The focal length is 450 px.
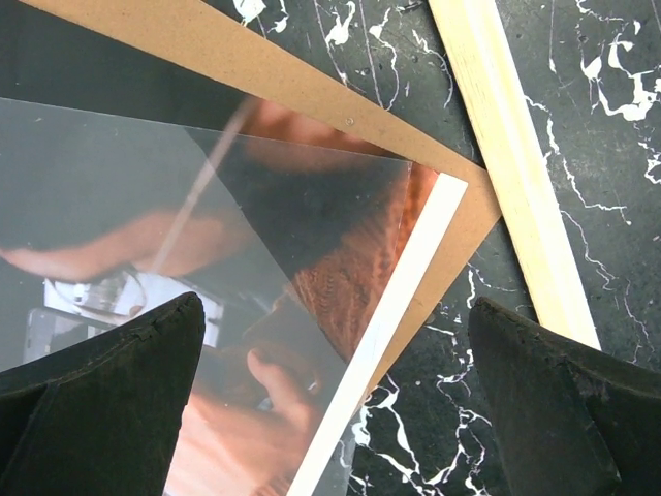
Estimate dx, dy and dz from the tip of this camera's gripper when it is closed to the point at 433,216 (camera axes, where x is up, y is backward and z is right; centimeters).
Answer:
(3.6, -9.1, 5.4)

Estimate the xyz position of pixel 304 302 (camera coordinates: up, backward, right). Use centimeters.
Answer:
(-3.3, -26.9, -1.6)

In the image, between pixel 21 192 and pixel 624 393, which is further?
pixel 21 192

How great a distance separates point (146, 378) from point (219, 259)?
16.4cm

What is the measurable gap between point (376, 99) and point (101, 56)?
14.5cm

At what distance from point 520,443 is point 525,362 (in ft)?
0.07

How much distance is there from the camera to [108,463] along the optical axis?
0.295ft

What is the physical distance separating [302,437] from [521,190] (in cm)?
21.5

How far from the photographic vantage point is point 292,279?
0.870 feet

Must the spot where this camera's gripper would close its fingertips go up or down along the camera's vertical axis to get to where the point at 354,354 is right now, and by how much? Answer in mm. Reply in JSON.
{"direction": "down", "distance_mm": 48}

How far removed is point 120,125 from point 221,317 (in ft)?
0.41

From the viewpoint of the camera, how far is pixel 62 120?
0.821 feet

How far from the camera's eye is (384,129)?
0.751 ft

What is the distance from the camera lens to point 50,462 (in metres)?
0.07

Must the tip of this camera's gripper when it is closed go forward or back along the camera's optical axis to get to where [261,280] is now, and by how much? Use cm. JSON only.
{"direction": "forward", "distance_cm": 11.9}

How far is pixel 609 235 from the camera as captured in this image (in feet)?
0.78

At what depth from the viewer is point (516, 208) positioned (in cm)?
22.6

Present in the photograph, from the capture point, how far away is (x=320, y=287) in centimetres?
26.5

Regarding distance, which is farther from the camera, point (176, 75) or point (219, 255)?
point (219, 255)

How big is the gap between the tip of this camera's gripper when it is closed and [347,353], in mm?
138

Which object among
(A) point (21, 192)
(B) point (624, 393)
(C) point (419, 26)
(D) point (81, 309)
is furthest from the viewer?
(D) point (81, 309)

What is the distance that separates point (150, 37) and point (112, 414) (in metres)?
0.20

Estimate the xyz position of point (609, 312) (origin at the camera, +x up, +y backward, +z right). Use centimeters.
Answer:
(-3.8, -25.2, 16.2)

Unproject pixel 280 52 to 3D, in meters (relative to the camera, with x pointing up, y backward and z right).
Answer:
(0.097, -0.223, -0.025)

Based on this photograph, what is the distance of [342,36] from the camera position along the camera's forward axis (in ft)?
0.72

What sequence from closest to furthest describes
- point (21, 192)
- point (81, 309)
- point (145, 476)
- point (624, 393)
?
point (624, 393)
point (145, 476)
point (21, 192)
point (81, 309)

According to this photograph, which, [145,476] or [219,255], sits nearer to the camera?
[145,476]
